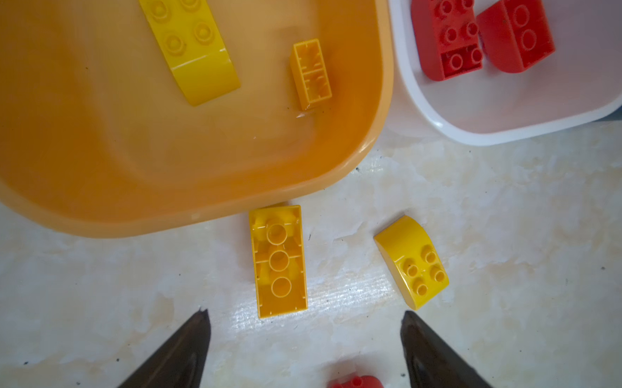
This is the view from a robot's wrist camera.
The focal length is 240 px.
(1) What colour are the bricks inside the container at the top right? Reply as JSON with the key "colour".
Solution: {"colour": "red"}
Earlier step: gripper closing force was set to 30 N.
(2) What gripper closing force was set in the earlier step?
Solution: 30 N
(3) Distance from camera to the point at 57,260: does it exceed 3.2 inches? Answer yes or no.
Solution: Yes
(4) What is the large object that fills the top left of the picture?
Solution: A plastic tub
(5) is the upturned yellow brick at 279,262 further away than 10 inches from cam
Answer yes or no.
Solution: No
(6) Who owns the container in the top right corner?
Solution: Can't tell from the photo
